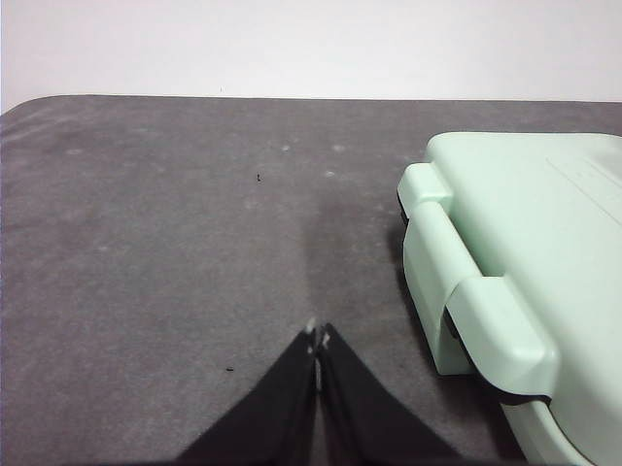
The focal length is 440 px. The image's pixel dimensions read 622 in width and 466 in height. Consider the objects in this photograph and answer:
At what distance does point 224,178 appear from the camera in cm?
44.8

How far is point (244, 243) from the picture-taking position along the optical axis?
1.165 ft

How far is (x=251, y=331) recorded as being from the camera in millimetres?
276

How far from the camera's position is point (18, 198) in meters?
0.401

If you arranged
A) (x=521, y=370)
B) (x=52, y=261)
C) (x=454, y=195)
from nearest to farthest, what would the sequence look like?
(x=521, y=370)
(x=454, y=195)
(x=52, y=261)

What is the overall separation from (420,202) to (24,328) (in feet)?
0.842

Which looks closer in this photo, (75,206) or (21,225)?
(21,225)

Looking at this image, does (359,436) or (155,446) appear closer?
(359,436)

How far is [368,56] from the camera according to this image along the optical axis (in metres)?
0.662

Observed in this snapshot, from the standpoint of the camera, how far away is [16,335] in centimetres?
26.7

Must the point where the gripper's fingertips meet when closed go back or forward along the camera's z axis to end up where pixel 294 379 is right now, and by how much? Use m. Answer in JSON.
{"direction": "back", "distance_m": 0.033}

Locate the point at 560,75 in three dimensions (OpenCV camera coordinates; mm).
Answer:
(381, -250, 699)

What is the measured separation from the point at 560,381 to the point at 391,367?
0.103 m

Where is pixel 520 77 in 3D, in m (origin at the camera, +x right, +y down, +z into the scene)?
(0.317, -0.246, 0.696)

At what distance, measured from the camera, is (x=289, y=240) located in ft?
1.181

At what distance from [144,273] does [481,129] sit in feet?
1.539

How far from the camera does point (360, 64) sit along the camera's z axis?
66.6 centimetres

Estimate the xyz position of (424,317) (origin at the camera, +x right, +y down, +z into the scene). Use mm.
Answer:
(62, 50, 261)

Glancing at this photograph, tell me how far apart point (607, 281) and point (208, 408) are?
0.654 feet

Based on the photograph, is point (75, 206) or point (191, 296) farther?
point (75, 206)

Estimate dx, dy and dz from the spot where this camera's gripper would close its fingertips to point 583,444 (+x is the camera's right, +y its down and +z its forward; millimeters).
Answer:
(94, 46, 35)

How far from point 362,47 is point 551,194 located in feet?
1.553

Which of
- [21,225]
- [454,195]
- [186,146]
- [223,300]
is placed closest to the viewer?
[454,195]

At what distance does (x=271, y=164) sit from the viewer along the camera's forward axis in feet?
1.580

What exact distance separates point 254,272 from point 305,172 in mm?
175

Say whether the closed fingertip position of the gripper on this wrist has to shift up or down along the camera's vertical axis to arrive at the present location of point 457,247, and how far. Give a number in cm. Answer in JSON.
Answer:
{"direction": "up", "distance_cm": 2.2}

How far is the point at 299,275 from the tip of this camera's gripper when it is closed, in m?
0.200
